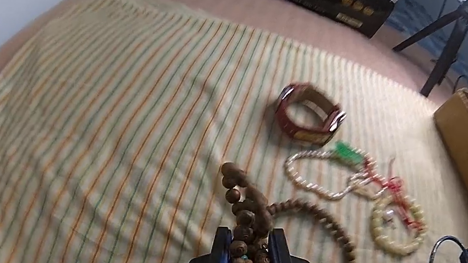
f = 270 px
Q1. Swinging the camera to the right, is the striped cloth at <75, 188> lost from view earlier or later than the middle of the current shot?
(a) later
(b) earlier
A1. b

Q2. Would the striped cloth at <75, 188> mostly fit inside a crop of the image's right half?
(a) yes
(b) no
A2. b

